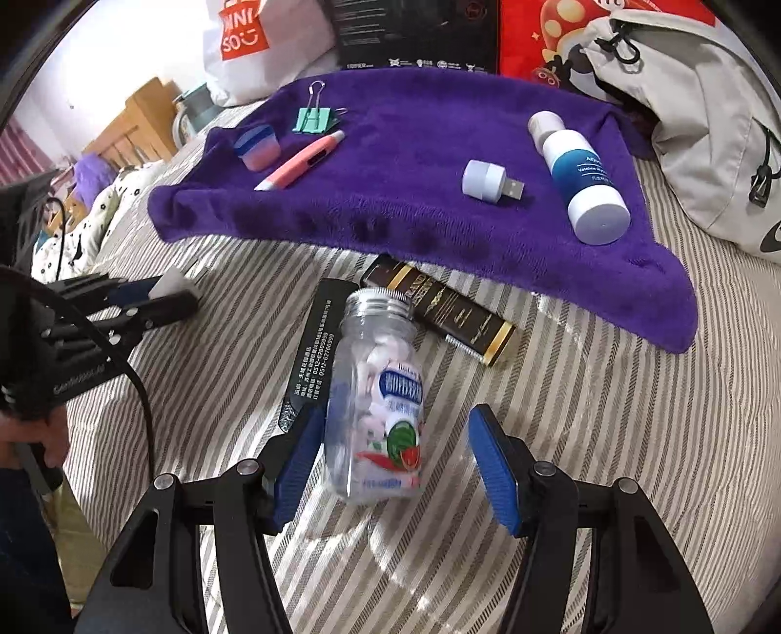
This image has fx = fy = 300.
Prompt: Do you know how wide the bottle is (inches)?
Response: 1.4 inches, roughly.

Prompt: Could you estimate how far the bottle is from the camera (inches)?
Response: That's 3.8 inches.

